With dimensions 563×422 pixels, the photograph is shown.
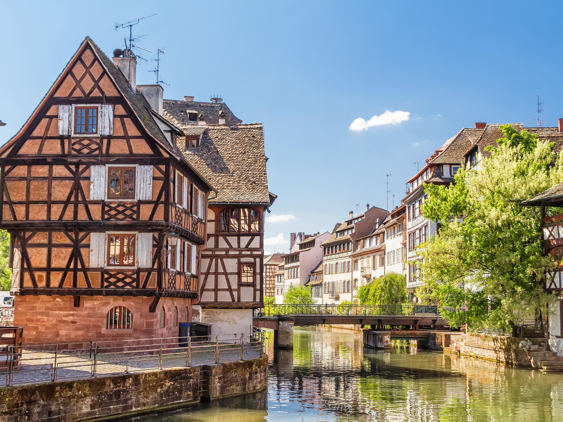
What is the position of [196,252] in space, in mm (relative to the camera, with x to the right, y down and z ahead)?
(-4157, 2005, 33003)

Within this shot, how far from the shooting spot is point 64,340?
25942 millimetres

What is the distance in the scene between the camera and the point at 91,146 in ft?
88.4

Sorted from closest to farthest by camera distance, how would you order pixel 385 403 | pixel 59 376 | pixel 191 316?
pixel 59 376, pixel 385 403, pixel 191 316

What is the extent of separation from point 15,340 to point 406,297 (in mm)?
44112

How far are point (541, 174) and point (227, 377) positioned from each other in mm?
20894

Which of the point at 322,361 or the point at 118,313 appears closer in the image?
the point at 118,313

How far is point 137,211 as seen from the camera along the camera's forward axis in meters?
26.4

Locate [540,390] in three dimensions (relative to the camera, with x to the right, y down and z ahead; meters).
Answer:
(10.12, 7.03, 26.30)

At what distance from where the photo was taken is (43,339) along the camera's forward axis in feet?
85.4

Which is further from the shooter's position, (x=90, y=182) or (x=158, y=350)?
(x=90, y=182)

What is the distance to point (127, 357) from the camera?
881 inches

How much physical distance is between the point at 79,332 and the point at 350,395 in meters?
10.7

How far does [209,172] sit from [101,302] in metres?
12.4

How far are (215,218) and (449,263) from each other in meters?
13.0

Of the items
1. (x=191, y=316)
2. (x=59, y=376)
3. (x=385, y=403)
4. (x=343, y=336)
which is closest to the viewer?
(x=59, y=376)

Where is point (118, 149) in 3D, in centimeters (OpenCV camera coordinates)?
(-649, -246, 2694)

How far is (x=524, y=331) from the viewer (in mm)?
35742

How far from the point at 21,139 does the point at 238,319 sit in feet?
46.6

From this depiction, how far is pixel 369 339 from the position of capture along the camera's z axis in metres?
51.4

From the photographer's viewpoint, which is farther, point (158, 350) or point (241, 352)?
point (241, 352)

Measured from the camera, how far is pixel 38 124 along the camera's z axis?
27.2 m

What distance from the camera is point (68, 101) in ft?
89.1
